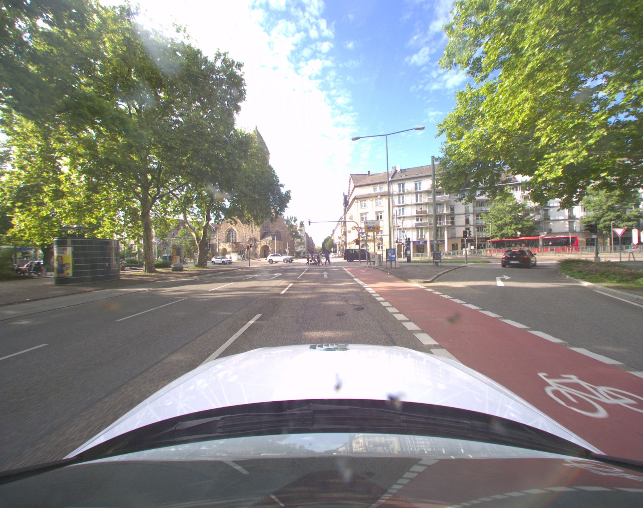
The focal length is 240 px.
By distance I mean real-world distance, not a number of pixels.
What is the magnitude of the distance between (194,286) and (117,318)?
22.0 feet

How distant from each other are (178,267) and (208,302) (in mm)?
21454

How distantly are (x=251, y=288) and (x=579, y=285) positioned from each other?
44.3 feet

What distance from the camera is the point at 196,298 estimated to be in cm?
882

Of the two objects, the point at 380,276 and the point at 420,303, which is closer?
the point at 420,303

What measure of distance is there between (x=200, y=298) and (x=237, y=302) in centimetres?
216

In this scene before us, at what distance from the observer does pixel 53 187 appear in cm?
1937

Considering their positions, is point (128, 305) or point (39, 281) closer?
point (128, 305)

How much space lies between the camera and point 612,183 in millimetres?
18986

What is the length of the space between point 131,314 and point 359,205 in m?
58.7

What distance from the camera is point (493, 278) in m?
12.2

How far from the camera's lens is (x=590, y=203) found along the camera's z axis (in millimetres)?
44713

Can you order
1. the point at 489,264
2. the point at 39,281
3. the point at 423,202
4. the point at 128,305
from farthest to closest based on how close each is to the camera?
the point at 423,202 > the point at 489,264 > the point at 39,281 > the point at 128,305

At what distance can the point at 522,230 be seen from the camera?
45.8 metres

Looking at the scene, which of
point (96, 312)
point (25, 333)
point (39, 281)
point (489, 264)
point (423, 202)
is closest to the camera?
point (25, 333)

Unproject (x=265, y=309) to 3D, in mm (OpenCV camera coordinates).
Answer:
(-1659, 1543, 6595)

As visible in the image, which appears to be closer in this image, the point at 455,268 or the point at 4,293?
the point at 4,293

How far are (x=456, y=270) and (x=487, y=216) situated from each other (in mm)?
40705

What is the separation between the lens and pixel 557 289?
8783mm

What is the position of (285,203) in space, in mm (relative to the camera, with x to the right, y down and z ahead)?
(-5153, -6239, 30975)

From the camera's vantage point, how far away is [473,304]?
6.49 meters

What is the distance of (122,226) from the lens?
25.4 metres

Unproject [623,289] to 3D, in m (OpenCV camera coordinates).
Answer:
(10.65, 1.29, 8.62)
